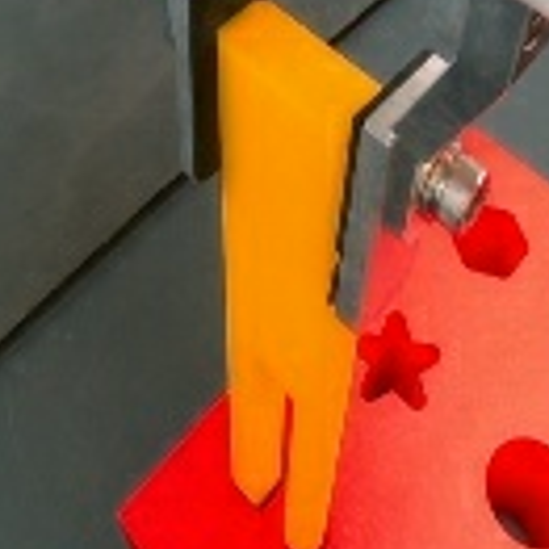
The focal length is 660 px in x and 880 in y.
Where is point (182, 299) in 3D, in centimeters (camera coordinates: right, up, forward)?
(-4.9, -1.0, 34.7)

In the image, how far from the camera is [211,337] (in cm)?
33.6

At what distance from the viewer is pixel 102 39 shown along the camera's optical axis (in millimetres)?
360

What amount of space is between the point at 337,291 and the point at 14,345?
9.82 inches

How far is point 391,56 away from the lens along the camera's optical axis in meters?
0.440

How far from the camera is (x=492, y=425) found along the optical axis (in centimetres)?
25.8

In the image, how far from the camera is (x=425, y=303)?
0.286 m

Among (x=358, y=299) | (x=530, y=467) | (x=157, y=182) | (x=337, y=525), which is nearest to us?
(x=358, y=299)

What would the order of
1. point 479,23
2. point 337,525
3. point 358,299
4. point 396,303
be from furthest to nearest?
1. point 396,303
2. point 337,525
3. point 358,299
4. point 479,23

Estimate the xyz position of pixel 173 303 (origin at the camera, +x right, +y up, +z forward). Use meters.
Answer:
(-0.053, -0.012, 0.347)

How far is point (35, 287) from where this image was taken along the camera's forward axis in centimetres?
33.7

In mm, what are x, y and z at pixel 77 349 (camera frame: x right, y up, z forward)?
(-101, -29, 332)

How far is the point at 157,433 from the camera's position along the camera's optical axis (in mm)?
309

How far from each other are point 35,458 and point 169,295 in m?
0.093

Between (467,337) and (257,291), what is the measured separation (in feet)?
0.465

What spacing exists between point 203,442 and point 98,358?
0.325 ft

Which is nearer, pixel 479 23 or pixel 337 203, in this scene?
pixel 479 23

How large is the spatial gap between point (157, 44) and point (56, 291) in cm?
11.9

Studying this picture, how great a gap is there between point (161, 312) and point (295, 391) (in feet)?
0.597

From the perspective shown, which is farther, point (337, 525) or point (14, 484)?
point (14, 484)

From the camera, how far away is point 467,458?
0.250 meters

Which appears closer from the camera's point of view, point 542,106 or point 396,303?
point 396,303

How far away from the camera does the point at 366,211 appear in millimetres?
117
